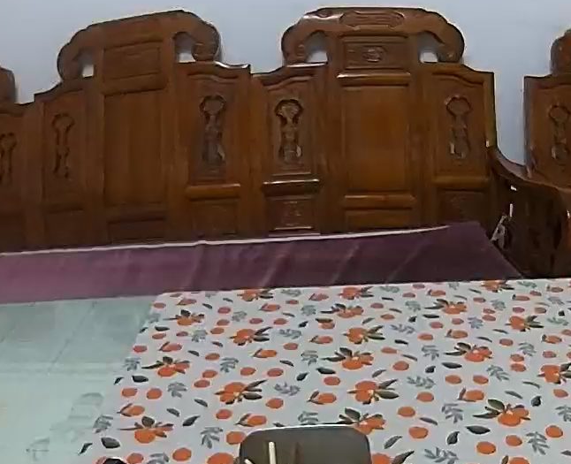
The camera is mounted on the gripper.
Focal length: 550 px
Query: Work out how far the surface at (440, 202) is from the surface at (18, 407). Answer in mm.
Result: About 1233 mm.
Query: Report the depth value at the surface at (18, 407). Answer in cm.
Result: About 65.1 cm.
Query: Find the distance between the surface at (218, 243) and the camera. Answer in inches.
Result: About 59.5 in.
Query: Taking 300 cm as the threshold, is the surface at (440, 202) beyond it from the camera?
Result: No.
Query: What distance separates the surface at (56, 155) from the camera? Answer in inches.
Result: About 63.3 in.
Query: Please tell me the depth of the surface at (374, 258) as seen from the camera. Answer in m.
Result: About 1.342 m.
